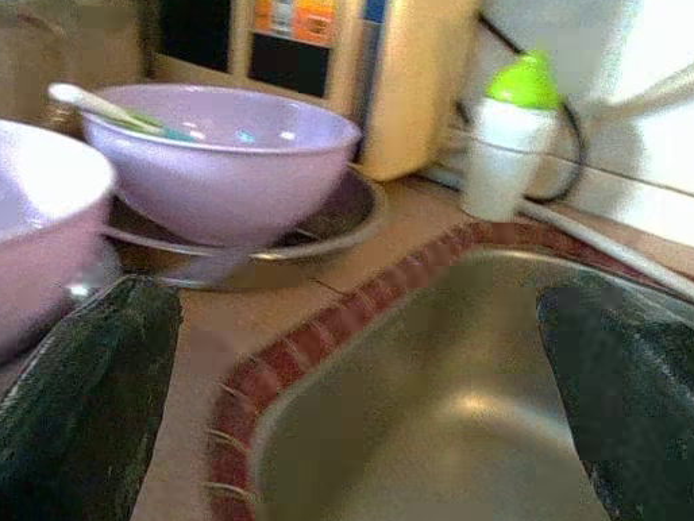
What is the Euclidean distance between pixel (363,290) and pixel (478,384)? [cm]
~17.2 centimeters
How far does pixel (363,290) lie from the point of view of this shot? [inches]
11.0 inches from the camera.
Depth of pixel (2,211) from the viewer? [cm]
About 21.7 centimeters.
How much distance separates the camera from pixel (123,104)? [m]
Depth: 0.306 meters.
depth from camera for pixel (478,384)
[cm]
Depth: 40.7 centimeters.
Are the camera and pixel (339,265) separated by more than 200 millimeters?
Yes.
